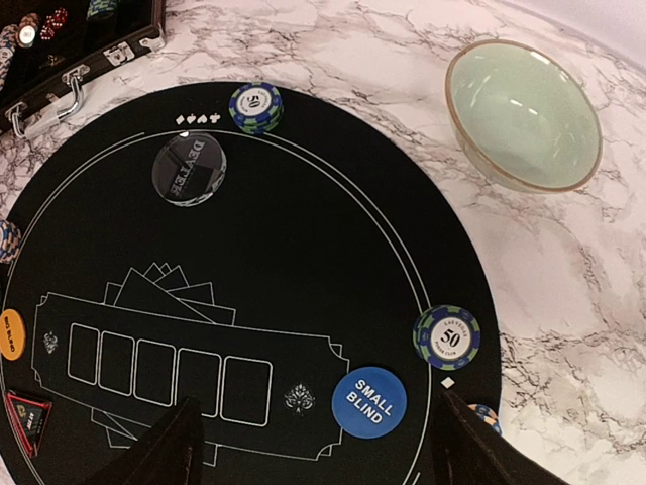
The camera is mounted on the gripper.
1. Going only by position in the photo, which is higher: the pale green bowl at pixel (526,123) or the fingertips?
the pale green bowl at pixel (526,123)
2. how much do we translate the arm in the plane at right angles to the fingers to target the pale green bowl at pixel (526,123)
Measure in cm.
right: 15.9, up: 7.0
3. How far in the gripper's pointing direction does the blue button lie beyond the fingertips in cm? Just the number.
8.0
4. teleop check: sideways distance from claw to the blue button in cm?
right: 3.4
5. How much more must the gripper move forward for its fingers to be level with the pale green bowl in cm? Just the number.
17.2
